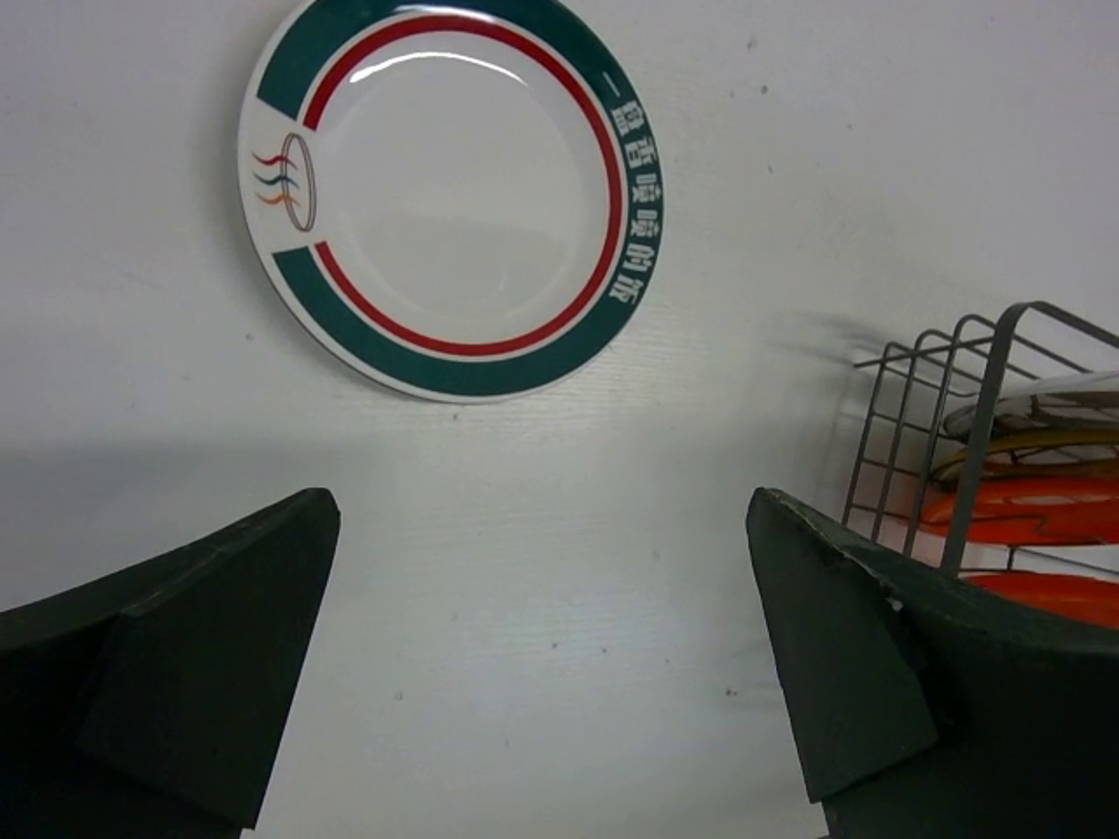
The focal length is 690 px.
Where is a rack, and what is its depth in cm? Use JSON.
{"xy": [1032, 350], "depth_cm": 51.5}
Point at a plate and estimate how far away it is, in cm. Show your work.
Pixel: (448, 165)
Edge pixels: (243, 201), (661, 201)
Size in pixels = 661 - 243 = 418 px
True size ≈ 19.3 cm
Distance = focal length × true size / size in pixels = 690 × 19.3 / 418 = 31.9 cm
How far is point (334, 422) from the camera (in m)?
0.32
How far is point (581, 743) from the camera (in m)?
0.38
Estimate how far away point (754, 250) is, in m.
0.40
